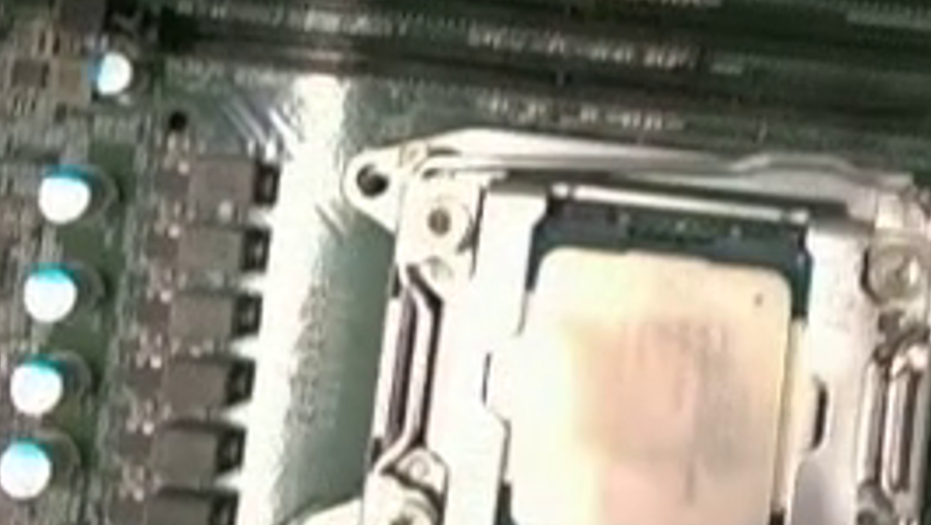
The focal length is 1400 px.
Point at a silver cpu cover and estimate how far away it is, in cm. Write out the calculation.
Pixel: (663, 355)
Edge pixels: (382, 369), (929, 424)
Size in pixels = sqrt((929 - 382)^2 + (424 - 369)^2) = 550 px
Physical size: about 8.2 cm
Distance from the camera = focal length * physical size / size in pixels = 1400 * 8.2 / 550 = 20.9 cm
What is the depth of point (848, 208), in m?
0.21
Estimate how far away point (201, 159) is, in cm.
21.0
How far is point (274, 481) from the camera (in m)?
0.21
